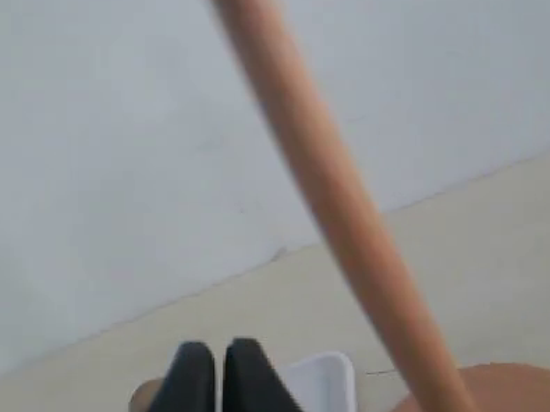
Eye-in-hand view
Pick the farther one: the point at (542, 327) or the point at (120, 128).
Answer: point at (120, 128)
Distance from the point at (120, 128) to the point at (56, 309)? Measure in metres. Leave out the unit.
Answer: 0.266
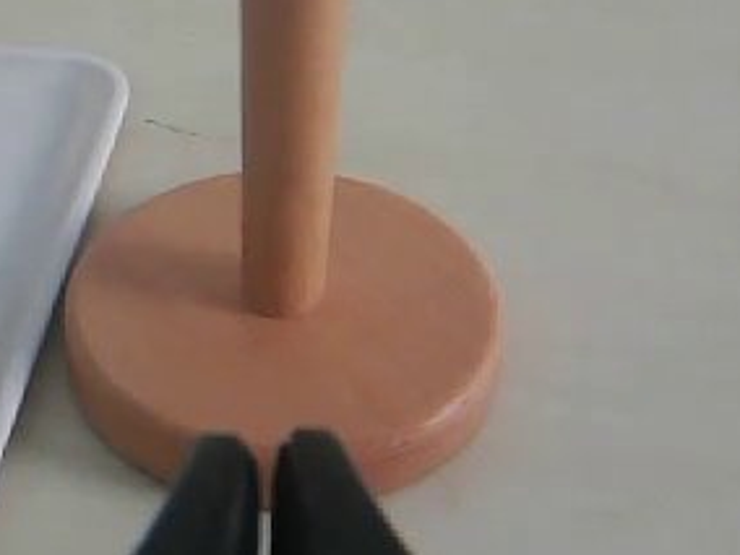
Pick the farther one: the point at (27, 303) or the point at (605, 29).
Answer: point at (605, 29)
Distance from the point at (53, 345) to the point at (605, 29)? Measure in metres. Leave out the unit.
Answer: 0.293
